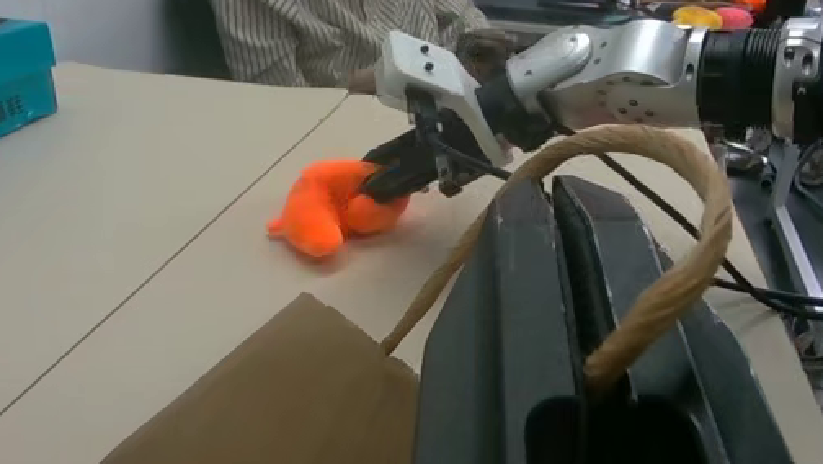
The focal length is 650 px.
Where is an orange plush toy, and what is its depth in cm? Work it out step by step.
Location: (324, 211)
Opposite edges: (312, 255), (370, 164)
Size in pixels = √((370 − 312)² + (255 − 164)²) = 108 px
True size ≈ 8.0 cm
Distance = focal length × true size ÷ size in pixels = 650 × 8.0 ÷ 108 = 48.1 cm
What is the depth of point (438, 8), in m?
1.15
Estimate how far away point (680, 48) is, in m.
0.38
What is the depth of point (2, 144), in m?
0.62
